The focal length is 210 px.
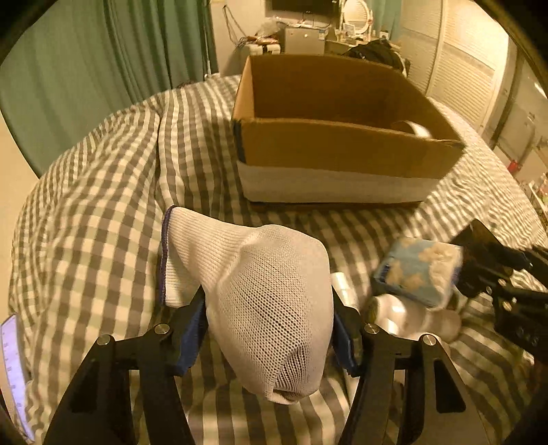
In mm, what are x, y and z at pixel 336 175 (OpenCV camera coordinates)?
(63, -54, 185)

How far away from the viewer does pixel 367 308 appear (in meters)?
0.161

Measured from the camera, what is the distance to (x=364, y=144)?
151mm

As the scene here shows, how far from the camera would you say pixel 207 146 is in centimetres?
25.7

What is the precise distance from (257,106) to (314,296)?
0.309 metres

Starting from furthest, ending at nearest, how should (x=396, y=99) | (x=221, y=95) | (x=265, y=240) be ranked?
(x=221, y=95), (x=396, y=99), (x=265, y=240)

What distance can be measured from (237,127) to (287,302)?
0.125 meters

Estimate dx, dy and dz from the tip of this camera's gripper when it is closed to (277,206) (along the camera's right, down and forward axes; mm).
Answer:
(10, -64, 96)

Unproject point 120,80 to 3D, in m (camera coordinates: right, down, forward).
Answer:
(-1.265, -1.309, 1.100)

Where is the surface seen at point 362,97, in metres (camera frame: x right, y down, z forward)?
(0.157, -0.229, 0.276)

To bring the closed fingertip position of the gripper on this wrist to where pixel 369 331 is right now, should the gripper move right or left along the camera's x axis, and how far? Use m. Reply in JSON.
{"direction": "right", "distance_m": 0.042}

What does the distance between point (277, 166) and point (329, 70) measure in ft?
0.757

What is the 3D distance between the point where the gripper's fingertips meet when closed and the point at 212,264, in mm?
44

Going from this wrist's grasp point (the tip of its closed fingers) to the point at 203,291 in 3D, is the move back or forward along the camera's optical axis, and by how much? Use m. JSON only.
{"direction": "back", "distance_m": 0.027}

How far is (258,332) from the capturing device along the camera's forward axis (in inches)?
2.89

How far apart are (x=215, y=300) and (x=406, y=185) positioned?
213 mm

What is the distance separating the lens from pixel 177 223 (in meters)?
0.132

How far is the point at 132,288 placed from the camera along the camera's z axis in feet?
0.470

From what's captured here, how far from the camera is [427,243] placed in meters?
0.157

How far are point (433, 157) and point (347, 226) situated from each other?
11.8 centimetres

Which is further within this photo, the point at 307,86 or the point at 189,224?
the point at 307,86

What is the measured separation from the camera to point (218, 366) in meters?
0.145

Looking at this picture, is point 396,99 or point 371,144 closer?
point 371,144

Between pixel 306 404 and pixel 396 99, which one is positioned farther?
pixel 396 99

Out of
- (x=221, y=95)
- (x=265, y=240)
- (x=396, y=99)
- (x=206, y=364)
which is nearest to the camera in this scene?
(x=265, y=240)

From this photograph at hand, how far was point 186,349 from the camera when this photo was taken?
71 millimetres

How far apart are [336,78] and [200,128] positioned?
0.231 meters
